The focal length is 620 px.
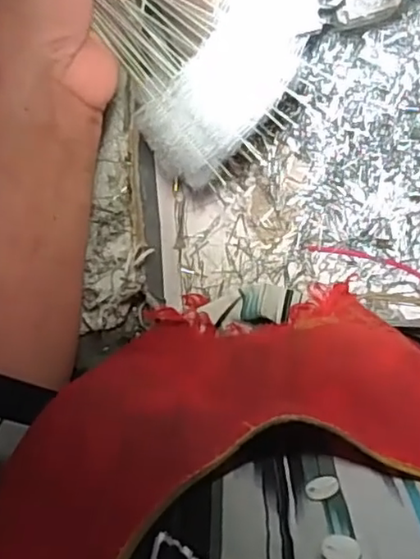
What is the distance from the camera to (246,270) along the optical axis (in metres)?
0.398

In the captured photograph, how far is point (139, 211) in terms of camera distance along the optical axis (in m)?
0.372

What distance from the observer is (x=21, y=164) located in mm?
272

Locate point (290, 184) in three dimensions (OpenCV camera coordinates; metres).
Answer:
(0.053, -0.060, 0.389)

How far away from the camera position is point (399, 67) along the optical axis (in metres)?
0.362

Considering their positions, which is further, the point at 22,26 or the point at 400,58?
the point at 400,58

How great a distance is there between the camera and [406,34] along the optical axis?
357 millimetres

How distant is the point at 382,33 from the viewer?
0.357 meters

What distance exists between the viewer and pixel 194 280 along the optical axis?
15.75 inches

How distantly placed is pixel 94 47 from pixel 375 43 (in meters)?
0.171

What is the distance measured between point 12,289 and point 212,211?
15.0 centimetres

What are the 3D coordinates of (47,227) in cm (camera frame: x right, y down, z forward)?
(-7.2, -2.3, 28.7)

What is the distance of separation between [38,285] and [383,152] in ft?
0.734

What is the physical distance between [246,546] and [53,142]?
0.603ft

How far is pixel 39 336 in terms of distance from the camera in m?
0.290

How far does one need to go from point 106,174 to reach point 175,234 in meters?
0.059

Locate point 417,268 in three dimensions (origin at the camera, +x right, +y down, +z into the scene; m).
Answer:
(0.137, -0.007, 0.393)

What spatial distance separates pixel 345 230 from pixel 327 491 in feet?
0.674

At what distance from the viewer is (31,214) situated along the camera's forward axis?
28.1 centimetres
